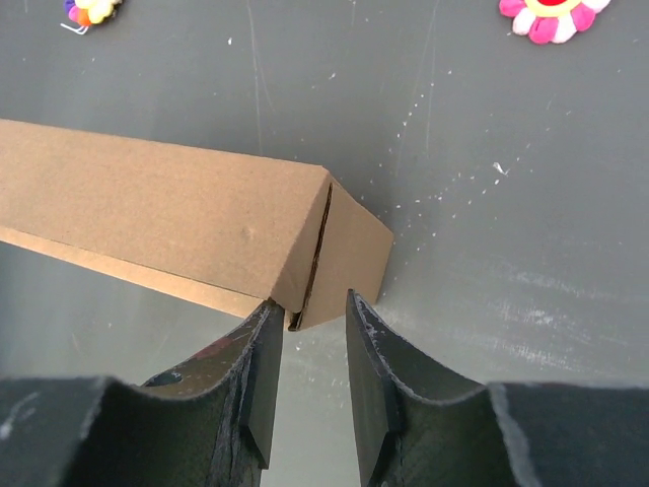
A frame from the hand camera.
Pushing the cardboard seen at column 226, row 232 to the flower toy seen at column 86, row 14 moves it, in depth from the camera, farther
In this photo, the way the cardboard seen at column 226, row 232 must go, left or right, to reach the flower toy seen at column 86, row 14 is left.
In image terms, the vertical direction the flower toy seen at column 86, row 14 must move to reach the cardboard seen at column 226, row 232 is down.
